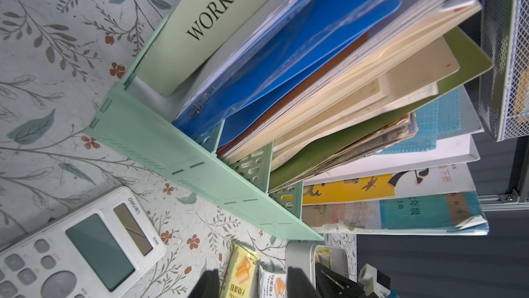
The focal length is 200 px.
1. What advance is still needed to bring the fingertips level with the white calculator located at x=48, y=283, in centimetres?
2.5 cm
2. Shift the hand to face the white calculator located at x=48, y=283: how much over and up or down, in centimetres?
14.2 cm to the left, 4.2 cm down
